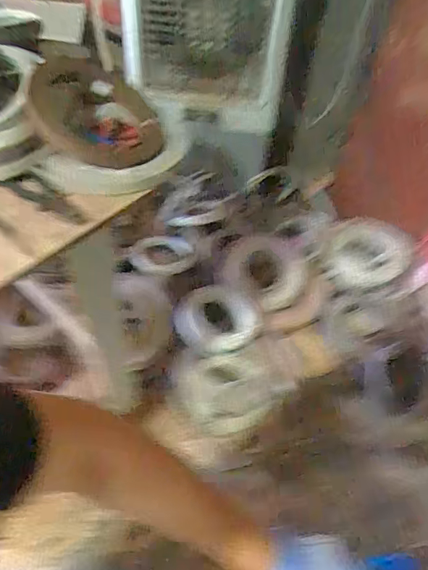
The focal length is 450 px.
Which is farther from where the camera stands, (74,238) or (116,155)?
(116,155)

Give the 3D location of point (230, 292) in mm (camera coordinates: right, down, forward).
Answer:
(63, 29, 1717)

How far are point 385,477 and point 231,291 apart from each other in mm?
800

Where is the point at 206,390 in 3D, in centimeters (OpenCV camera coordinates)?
(-2.3, 34.3, 146.2)

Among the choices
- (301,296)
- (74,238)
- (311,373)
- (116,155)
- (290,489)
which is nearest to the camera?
(74,238)

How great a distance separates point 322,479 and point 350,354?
0.430 metres

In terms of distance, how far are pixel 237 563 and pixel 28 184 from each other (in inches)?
26.79

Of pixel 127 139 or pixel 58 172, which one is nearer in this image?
pixel 58 172

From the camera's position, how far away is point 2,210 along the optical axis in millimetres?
725

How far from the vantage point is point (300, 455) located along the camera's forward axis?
1441mm

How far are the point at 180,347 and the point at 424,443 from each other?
844 millimetres

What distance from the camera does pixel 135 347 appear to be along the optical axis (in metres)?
1.533

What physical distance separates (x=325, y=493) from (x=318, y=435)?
180 mm

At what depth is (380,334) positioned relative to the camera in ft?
5.377

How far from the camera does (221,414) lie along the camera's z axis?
55.75 inches

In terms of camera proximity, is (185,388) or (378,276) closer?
(185,388)

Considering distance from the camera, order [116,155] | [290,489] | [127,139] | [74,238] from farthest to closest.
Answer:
[290,489] > [127,139] > [116,155] > [74,238]

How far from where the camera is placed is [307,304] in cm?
182.7

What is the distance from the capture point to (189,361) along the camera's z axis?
1.541 metres

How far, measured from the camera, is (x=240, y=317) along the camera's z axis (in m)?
1.679

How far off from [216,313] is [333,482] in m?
0.685

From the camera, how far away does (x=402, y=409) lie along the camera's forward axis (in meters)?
1.523

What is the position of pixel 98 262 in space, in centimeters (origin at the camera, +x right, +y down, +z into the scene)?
(-42.5, -8.4, 164.3)
